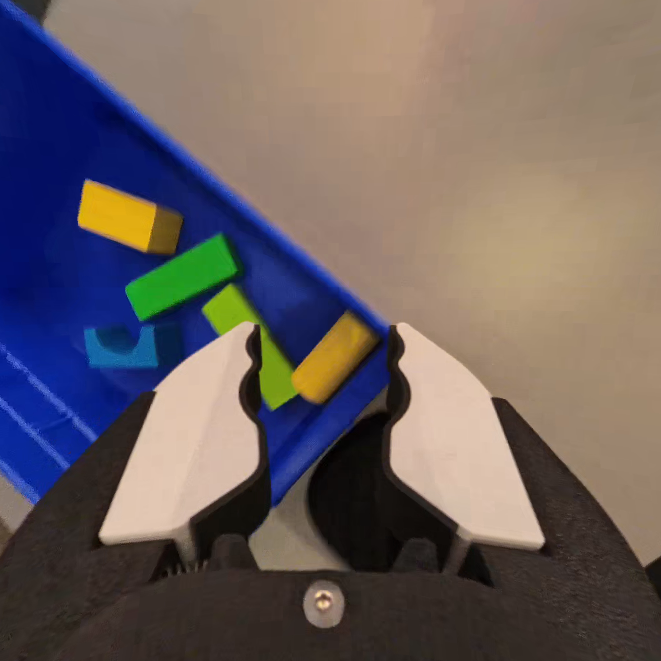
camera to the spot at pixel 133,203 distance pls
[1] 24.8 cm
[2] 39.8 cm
1
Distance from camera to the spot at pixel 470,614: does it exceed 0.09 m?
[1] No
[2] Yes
1
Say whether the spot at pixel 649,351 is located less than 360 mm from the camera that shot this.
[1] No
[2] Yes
2
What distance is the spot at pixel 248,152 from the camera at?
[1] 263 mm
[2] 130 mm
1
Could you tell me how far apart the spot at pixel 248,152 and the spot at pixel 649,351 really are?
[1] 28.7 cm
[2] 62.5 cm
1
